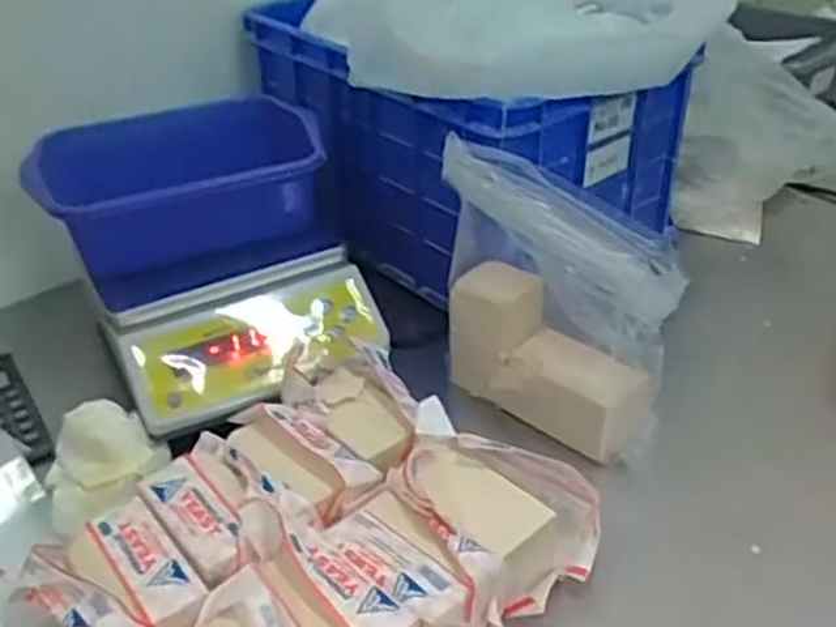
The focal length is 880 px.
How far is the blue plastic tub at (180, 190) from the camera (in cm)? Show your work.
Edges: (31, 199), (312, 114)
True size: about 31.0 cm
Apparent size = sqrt((312 - 31)^2 + (199 - 114)^2) = 294 px
Depth = focal length * true size / apparent size = 880 * 31.0 / 294 = 92.8 cm
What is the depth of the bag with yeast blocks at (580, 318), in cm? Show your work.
Edges: (448, 134), (626, 460)
True size: about 32.8 cm
Apparent size = sqrt((626 - 448)^2 + (460 - 134)^2) = 371 px
Depth = focal length * true size / apparent size = 880 * 32.8 / 371 = 77.8 cm
